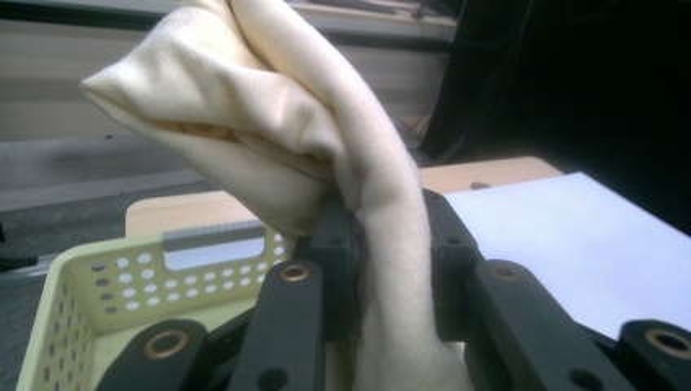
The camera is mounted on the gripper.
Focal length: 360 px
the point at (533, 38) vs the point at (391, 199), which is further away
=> the point at (533, 38)
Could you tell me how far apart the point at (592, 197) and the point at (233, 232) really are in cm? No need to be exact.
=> ~63 cm
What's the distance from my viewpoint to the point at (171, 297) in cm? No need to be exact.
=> ~29 cm
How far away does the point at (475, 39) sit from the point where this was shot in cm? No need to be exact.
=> ~139 cm
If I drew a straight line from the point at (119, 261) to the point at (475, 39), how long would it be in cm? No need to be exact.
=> ~148 cm
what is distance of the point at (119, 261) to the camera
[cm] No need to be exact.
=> ~26 cm
